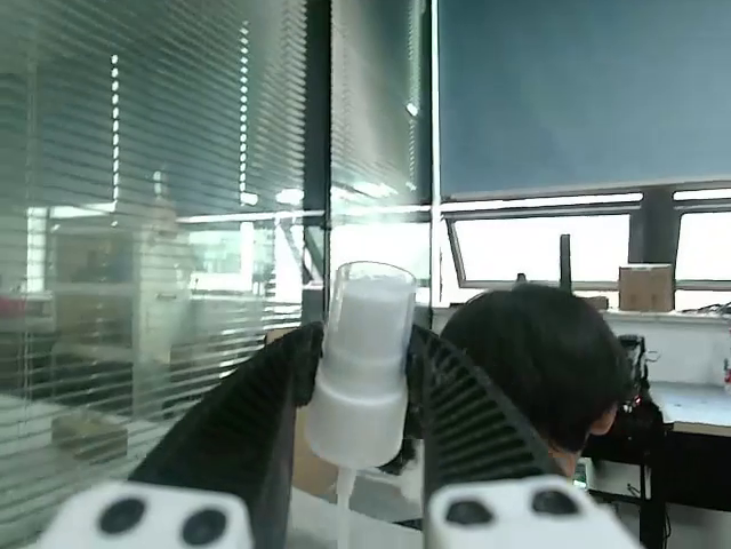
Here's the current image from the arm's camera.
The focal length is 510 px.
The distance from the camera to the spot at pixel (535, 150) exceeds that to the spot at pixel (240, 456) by 199.7 cm.
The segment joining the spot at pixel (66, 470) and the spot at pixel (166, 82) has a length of 63.8 cm.
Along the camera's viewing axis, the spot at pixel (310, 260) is 128.1 cm out.
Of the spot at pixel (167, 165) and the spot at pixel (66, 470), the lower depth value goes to the spot at pixel (66, 470).
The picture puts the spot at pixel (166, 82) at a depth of 89.9 cm.
